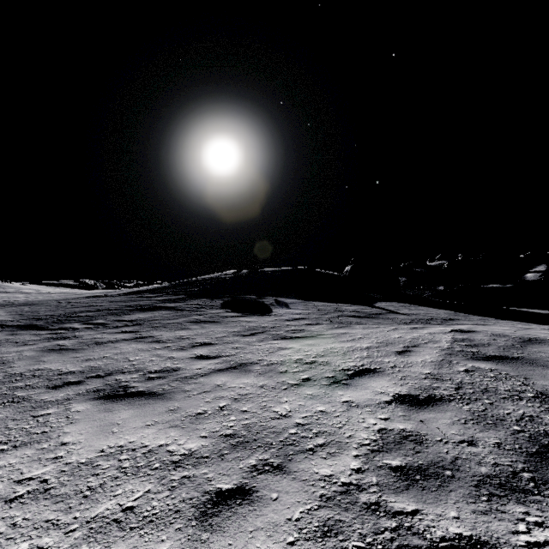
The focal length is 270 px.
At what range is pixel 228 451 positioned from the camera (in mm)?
2477

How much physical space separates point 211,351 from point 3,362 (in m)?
4.34

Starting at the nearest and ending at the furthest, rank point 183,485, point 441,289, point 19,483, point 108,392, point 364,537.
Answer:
point 364,537
point 183,485
point 19,483
point 108,392
point 441,289

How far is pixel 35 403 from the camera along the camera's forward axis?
390 centimetres

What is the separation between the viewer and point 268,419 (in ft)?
9.85

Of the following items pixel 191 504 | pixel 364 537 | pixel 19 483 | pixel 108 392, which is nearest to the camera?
pixel 364 537

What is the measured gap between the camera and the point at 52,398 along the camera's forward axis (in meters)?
4.06

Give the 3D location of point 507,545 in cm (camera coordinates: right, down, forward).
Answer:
(123, 143, 145)

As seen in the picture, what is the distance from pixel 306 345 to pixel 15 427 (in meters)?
4.82

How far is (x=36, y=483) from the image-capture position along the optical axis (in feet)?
7.29

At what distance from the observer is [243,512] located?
5.89 feet

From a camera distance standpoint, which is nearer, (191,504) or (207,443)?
(191,504)

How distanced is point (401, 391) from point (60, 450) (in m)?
3.74

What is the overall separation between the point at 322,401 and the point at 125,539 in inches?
87.1

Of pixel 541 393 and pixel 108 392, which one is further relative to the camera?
pixel 108 392

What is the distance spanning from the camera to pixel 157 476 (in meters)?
2.21

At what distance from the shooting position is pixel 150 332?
8.45 meters

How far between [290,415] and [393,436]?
3.46ft

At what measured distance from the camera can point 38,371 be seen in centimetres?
526

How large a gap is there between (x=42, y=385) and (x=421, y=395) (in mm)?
5757

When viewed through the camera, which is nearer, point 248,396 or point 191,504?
point 191,504

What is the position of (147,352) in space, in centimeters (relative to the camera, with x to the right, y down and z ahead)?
(-293, 180, 635)

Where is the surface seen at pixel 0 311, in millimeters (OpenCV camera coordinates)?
(-13253, 1804, 13273)
